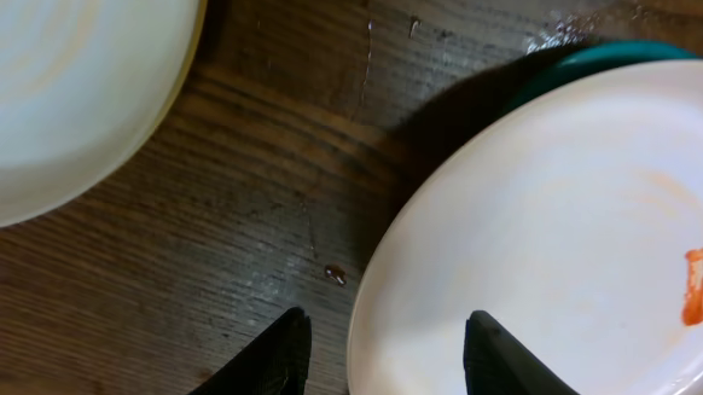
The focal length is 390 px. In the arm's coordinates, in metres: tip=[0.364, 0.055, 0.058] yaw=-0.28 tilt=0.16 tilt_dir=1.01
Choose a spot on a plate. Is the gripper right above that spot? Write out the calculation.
Plate: at (100, 27)
Where the gripper would land: (378, 225)
Error right in the picture ≈ -0.095 m
Error up in the picture ≈ 0.073 m
Picture right, in the arm's axes = (cos(yaw), sin(yaw)) = (cos(-0.28), sin(-0.28)) = (0.961, -0.276)
Picture up, in the arm's axes = (-sin(yaw), cos(yaw)) = (0.276, 0.961)
Move = error right * picture right + error up * picture up = -0.095 * (0.961, -0.276) + 0.073 * (0.276, 0.961) = (-0.071, 0.096) m
Target = tip + move = (0.364, 0.055) + (-0.071, 0.096) = (0.293, 0.151) m
Length of the move = sqrt((-0.071)^2 + 0.096^2) = 0.119 m
Lined up (within 0.02 m)? 0.119 >= 0.02, so no
